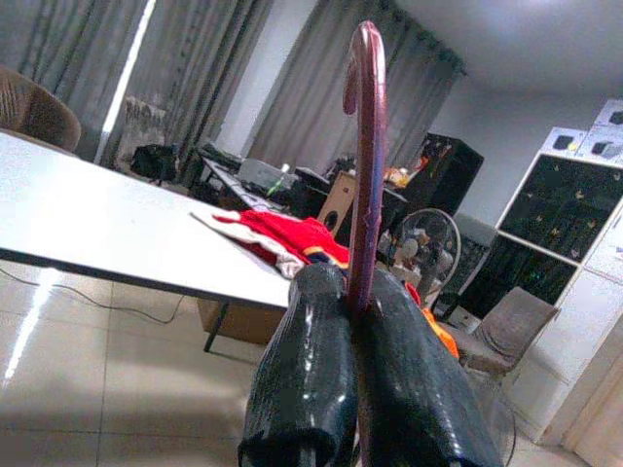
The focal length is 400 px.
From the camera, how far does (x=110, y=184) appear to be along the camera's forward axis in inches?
41.54

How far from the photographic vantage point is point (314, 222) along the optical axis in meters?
1.355

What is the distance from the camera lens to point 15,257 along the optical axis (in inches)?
22.14

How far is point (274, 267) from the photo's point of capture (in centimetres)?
106.7

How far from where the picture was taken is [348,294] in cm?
7.2

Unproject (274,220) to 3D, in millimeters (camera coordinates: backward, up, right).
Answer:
(-1278, 44, -133)

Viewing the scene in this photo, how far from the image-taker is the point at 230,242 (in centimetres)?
109.0

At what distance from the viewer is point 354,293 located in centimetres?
7.2

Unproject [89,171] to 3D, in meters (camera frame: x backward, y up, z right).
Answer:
(-1.068, 0.171, -0.618)

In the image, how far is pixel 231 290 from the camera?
794mm

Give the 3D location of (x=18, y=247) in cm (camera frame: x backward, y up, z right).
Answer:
(-57.0, -2.0, -43.2)

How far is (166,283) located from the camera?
693 mm

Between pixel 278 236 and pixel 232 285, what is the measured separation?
1.295 feet
